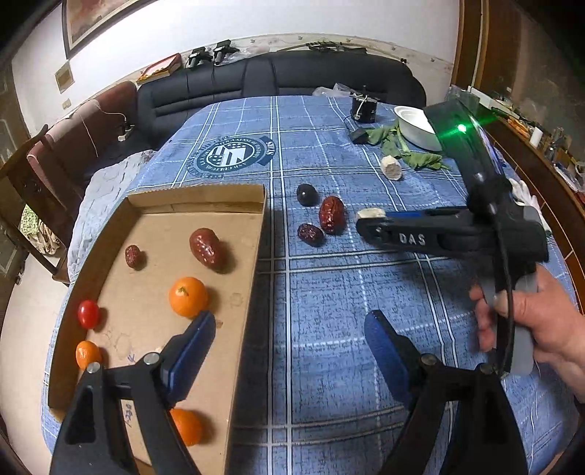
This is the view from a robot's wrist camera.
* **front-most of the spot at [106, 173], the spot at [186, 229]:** spot at [186, 229]
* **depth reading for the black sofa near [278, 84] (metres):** 0.973
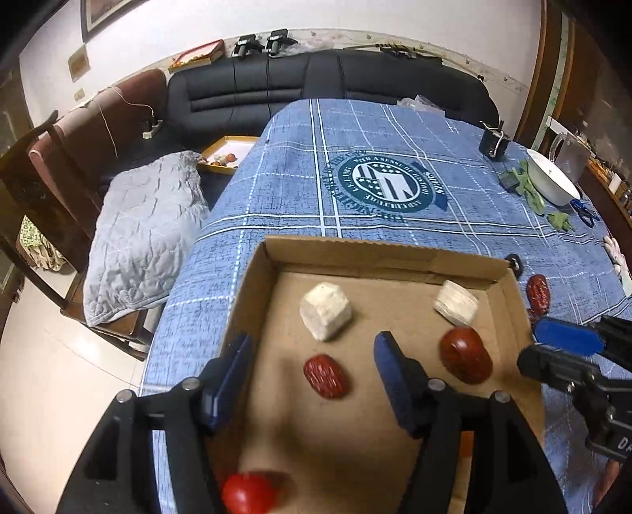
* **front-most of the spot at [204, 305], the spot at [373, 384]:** spot at [373, 384]
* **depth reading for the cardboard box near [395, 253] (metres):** 0.161
